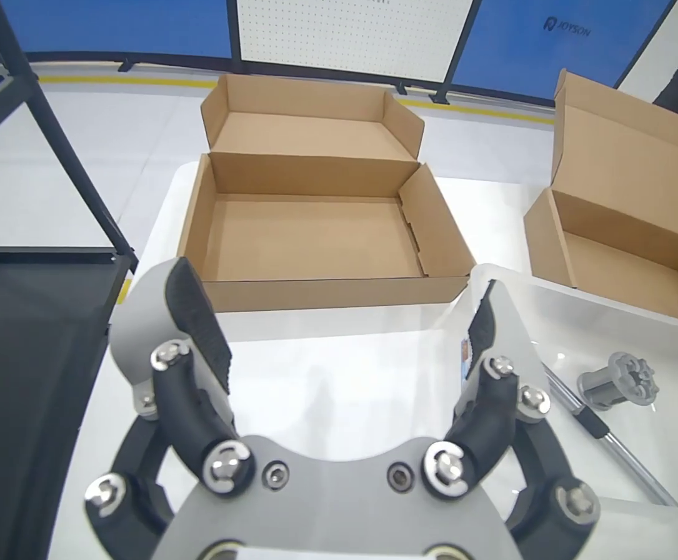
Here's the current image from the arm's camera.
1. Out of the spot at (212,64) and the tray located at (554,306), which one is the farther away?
spot at (212,64)
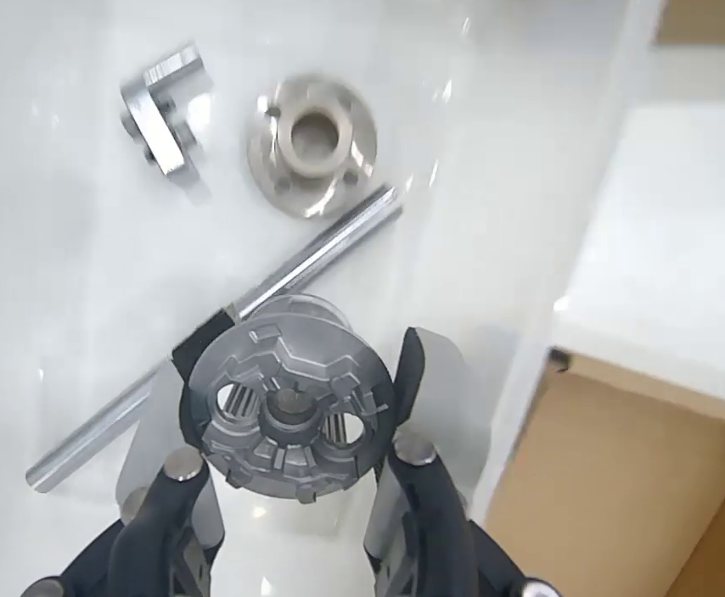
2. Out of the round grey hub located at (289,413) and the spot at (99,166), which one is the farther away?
spot at (99,166)
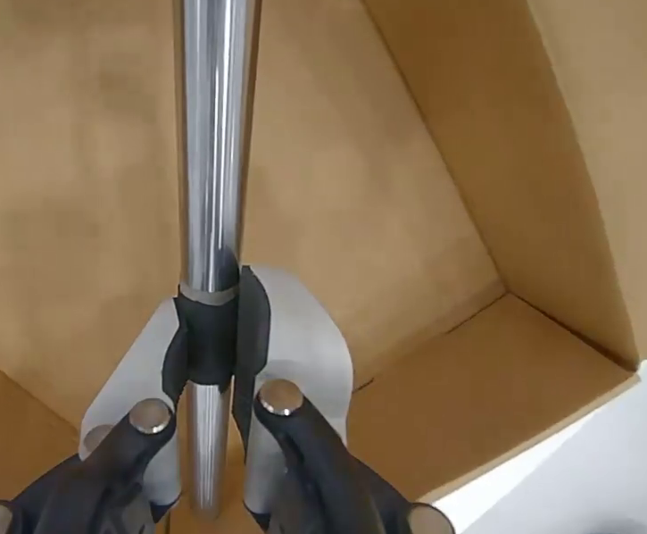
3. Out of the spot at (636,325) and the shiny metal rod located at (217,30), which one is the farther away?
spot at (636,325)
